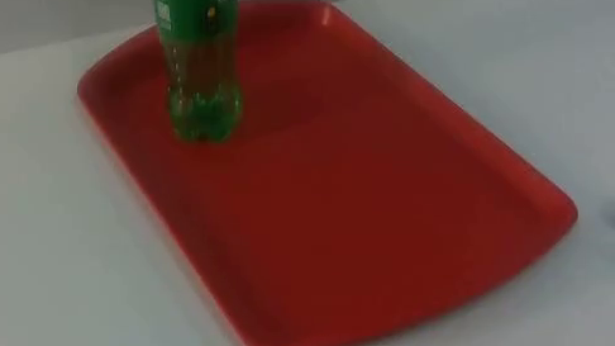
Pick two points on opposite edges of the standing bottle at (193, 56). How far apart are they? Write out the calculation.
True size ≈ 5.4 cm
Opposite edges: (163, 57), (235, 55)
Size in the image = √((235 - 163)² + (57 - 55)²) = 72 px
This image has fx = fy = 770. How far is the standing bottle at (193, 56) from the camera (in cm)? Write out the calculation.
Depth = focal length × true size / size in the image = 770 × 5.4 / 72 = 57.8 cm
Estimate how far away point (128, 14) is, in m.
0.741
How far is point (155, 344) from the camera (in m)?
0.501
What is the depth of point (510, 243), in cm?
53.9
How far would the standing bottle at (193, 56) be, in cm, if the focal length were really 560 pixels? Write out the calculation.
Depth = focal length × true size / size in the image = 560 × 5.4 / 72 = 42.0 cm
